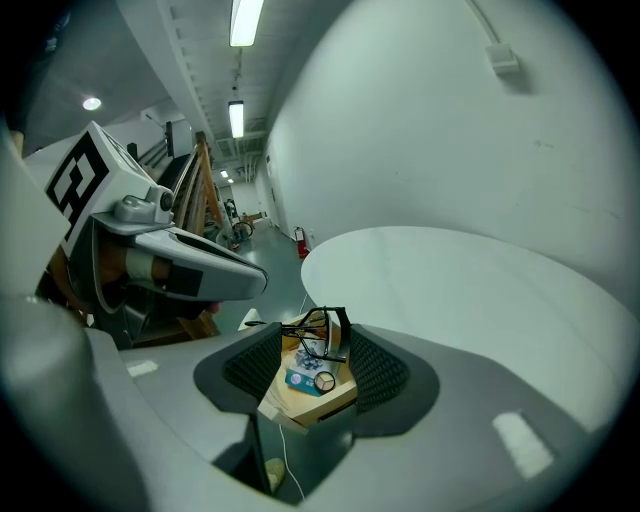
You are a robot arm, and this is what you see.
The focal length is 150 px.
For this image, determine the depth of the spot at pixel (327, 216).
=> 4.4ft.
Is the spot at pixel (420, 265) farther from the camera than the spot at pixel (300, 211), or is it the other way around?
=> The spot at pixel (300, 211).
What is the Euclidean distance between the spot at pixel (425, 206) and the spot at pixel (327, 216)?
=> 3.0ft.
how far away is the spot at pixel (273, 200) from the camera in this shot
=> 11.4ft.
